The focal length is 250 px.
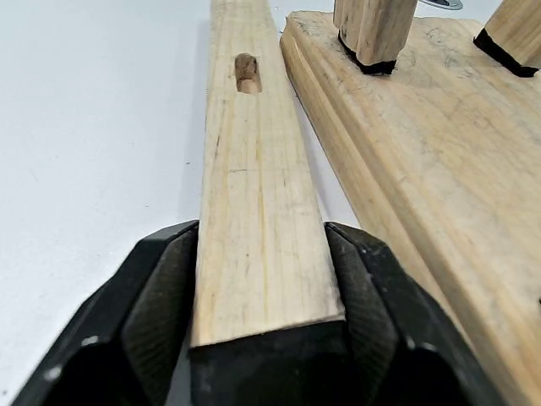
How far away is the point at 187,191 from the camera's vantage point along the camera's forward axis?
0.398 ft

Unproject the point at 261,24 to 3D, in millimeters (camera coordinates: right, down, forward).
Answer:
(-6, -118, 159)

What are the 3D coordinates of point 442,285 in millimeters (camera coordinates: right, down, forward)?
(53, 21, 79)

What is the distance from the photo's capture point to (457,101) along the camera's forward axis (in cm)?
13.3

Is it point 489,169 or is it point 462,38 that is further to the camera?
point 462,38

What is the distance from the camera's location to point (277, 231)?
0.082 meters

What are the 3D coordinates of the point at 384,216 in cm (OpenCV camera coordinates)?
(4.5, 0.0, 10.2)

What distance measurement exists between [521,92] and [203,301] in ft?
0.685

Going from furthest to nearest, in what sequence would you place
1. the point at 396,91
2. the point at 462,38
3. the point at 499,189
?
the point at 462,38 → the point at 396,91 → the point at 499,189

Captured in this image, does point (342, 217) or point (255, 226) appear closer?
point (255, 226)

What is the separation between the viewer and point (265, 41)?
5.79 inches

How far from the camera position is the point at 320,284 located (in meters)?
0.074

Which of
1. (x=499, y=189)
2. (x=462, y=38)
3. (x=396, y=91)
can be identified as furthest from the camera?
(x=462, y=38)

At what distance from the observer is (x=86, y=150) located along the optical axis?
0.413 feet

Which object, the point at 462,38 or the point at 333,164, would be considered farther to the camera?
the point at 462,38

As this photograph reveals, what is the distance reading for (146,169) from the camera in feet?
0.409

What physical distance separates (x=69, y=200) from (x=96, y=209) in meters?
0.012

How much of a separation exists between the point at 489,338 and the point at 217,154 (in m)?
0.102

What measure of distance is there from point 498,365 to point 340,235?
0.051 metres

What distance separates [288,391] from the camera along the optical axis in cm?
6.2

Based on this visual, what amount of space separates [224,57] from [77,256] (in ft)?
0.383

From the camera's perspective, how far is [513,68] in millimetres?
163

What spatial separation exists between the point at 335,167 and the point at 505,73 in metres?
0.137
